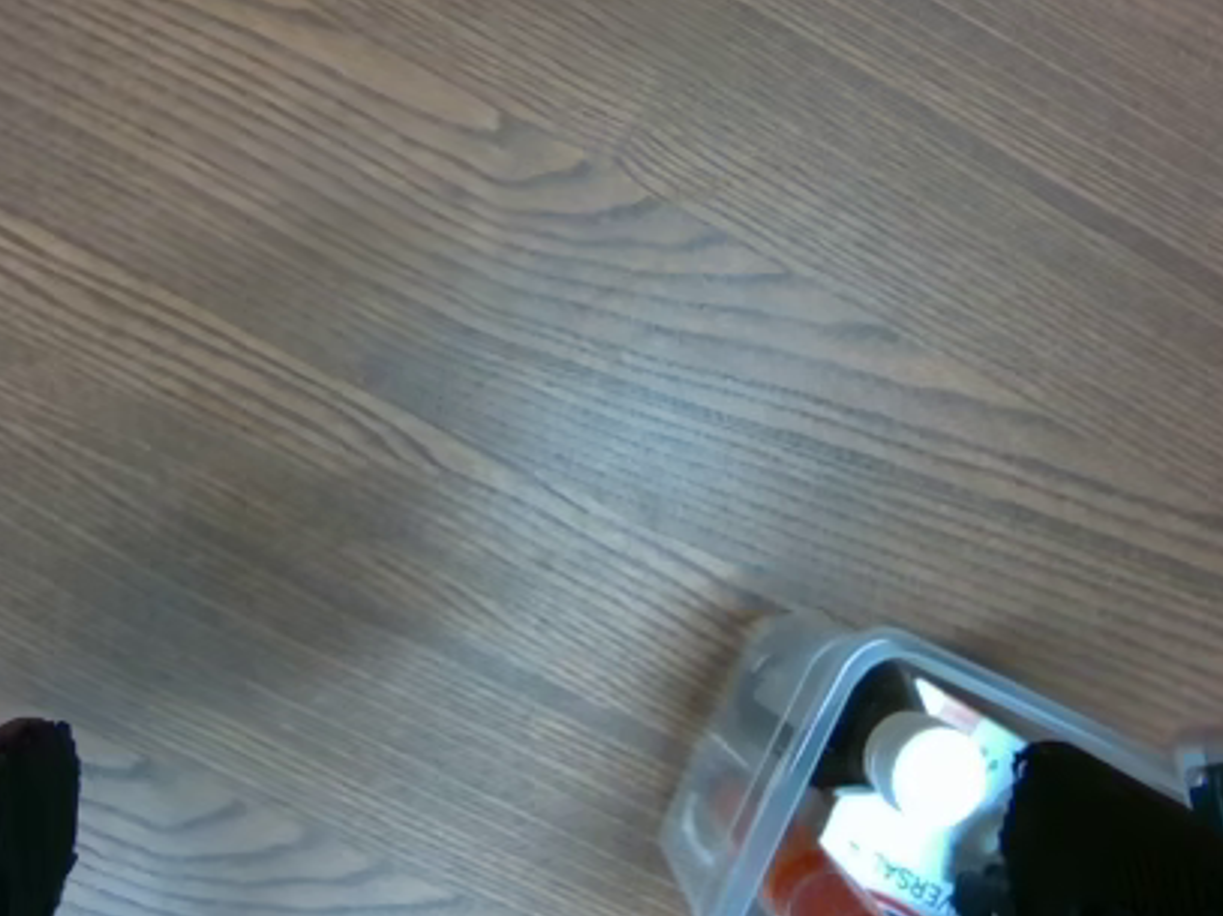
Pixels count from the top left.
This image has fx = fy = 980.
Sweeping sideways from the photo's centre, which direction gets you to the white cap at (927,761) before you hit the edge, left or right? right
If air were blown at the white cap at (927,761) from the outside inward toward the photo's middle, which way would the white cap at (927,761) be pushed, left or right? left
